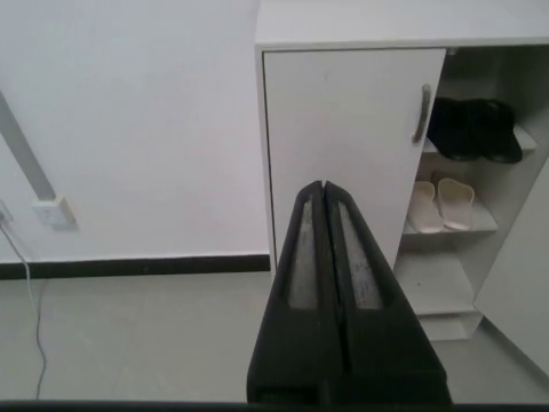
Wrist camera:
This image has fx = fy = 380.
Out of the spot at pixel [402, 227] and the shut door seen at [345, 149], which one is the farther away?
the spot at pixel [402, 227]
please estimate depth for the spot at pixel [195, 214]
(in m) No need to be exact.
about 0.96 metres
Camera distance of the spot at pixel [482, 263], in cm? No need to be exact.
about 81 centimetres
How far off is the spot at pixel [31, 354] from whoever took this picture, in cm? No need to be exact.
about 95 centimetres
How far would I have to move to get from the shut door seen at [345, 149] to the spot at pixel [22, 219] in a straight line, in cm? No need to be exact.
about 86 centimetres
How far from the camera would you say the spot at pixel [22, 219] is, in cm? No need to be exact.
about 97 centimetres
